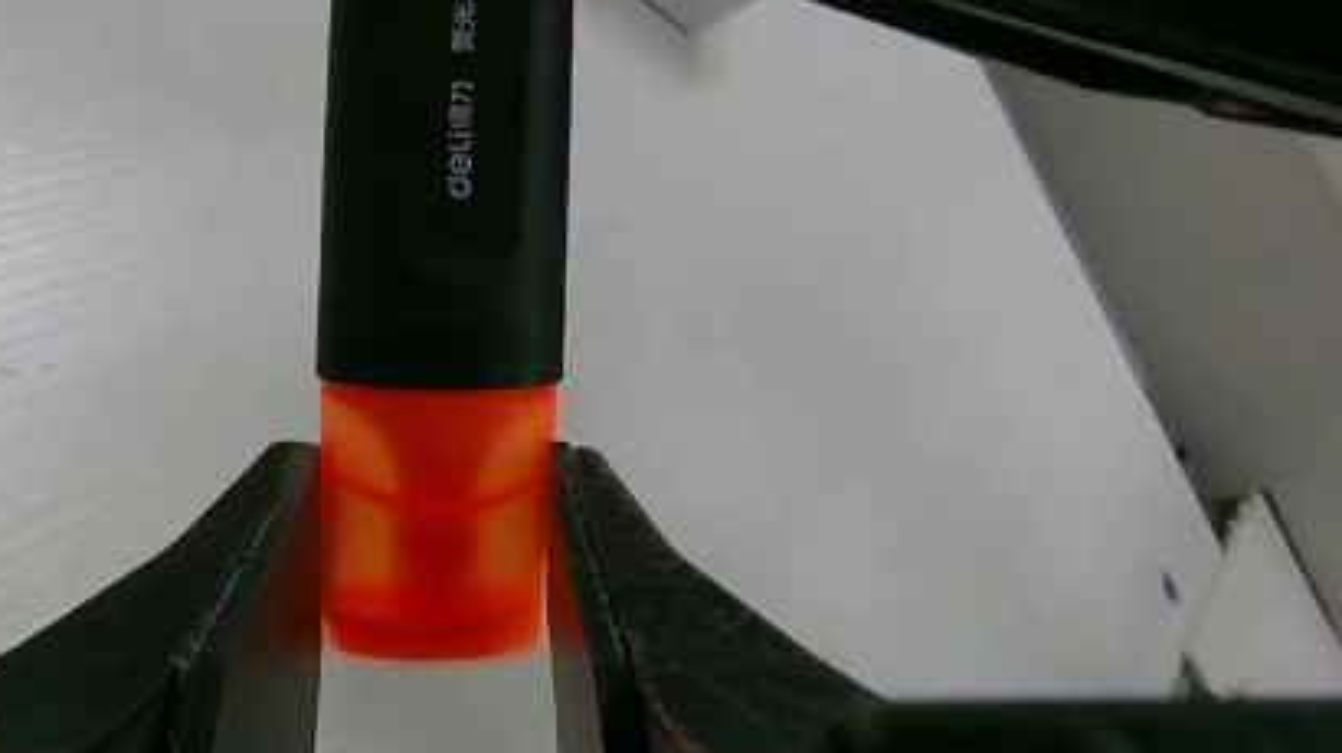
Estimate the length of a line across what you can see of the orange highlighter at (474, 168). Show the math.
True size ≈ 2.6 cm
Opposite edges: (324, 163), (566, 172)
Size in pixels = √((566 − 324)² + (172 − 163)²) = 242 px
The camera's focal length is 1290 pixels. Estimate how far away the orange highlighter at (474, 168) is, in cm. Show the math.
Depth = focal length × true size ÷ size in pixels = 1290 × 2.6 ÷ 242 = 13.9 cm
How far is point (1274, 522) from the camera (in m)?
0.742
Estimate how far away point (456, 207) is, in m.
0.134
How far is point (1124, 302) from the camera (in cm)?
75.7
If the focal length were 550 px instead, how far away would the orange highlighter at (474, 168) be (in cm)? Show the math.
Depth = focal length × true size ÷ size in pixels = 550 × 2.6 ÷ 242 = 5.9 cm
